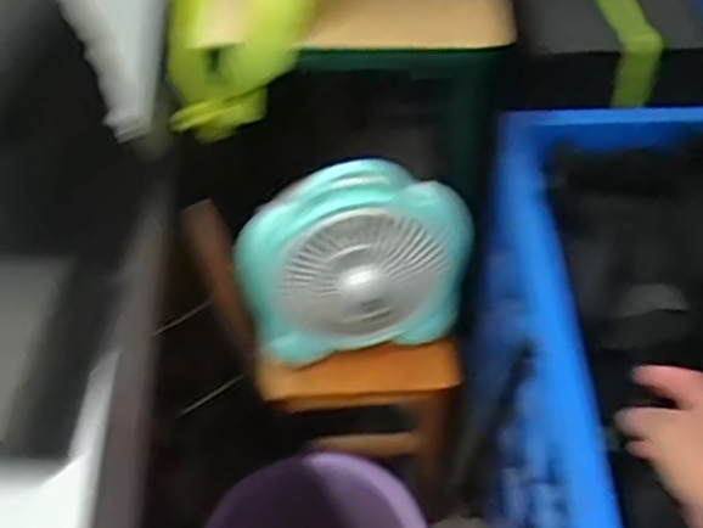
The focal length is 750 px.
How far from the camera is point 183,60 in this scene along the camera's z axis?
0.759 m

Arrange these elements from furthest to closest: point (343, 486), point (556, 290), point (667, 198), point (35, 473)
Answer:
1. point (343, 486)
2. point (667, 198)
3. point (556, 290)
4. point (35, 473)

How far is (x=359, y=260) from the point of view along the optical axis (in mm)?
797

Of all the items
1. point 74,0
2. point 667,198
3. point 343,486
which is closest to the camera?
point 74,0

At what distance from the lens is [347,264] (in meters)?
0.798

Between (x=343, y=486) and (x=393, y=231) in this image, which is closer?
(x=393, y=231)

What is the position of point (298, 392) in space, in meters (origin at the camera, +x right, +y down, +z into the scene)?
(-0.062, 0.150, 0.874)

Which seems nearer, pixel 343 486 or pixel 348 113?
pixel 343 486

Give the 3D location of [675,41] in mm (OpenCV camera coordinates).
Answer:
(484, -331, 1117)

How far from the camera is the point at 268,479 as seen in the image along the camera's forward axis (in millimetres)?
939

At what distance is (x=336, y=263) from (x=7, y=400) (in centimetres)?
37.7

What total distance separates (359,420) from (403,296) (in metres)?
0.343

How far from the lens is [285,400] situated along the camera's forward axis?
34.86 inches

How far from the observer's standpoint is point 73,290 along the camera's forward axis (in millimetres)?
555

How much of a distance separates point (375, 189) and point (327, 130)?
0.773 metres

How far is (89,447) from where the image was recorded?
1.630 feet

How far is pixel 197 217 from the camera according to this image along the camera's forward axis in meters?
0.677

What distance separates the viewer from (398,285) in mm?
815

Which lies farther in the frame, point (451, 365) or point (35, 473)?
point (451, 365)

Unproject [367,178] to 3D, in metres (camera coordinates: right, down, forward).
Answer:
(0.017, -0.087, 0.756)

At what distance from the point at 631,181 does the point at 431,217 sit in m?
0.266

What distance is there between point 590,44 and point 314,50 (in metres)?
0.412

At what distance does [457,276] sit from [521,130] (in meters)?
0.209
